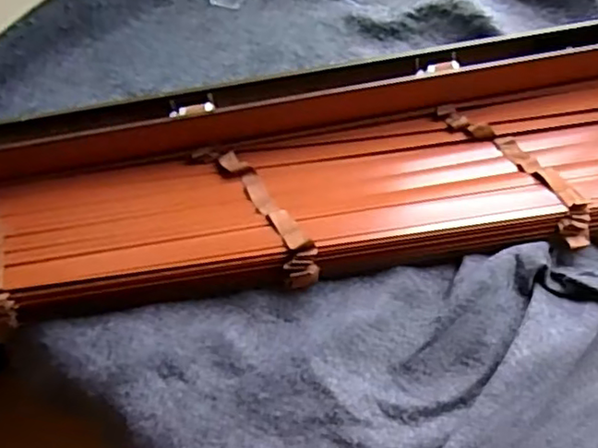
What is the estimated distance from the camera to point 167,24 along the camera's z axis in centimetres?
123.1

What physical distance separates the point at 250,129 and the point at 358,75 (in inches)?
7.26

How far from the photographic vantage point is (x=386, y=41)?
3.588 feet

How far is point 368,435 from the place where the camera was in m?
0.66

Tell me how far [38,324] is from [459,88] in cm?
63.7

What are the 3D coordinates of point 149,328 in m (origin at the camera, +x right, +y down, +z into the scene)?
(-0.179, 0.131, 0.813)

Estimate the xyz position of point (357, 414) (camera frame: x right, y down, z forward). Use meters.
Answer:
(0.065, 0.211, 0.678)

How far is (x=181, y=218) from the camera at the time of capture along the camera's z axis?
2.960 feet

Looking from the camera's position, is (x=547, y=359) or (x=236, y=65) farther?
(x=236, y=65)

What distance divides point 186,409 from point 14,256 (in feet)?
1.07

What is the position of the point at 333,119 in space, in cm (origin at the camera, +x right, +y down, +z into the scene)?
(5.4, -15.1, 93.2)

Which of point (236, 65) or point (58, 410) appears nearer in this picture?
point (236, 65)

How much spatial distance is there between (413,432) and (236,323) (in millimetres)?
265

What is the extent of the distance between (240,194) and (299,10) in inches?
17.55

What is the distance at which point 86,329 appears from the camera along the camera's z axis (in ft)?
2.73

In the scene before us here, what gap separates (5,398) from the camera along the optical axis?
1789 millimetres

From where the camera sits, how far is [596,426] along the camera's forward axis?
62.3 centimetres

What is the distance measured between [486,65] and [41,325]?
0.68m

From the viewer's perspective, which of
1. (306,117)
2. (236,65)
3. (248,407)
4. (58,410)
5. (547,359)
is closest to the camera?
(547,359)

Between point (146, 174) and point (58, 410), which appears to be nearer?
point (146, 174)

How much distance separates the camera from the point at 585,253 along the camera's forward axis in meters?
0.76

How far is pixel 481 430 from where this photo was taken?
603 millimetres

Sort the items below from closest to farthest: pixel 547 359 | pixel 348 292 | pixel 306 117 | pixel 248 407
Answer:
pixel 547 359, pixel 248 407, pixel 348 292, pixel 306 117
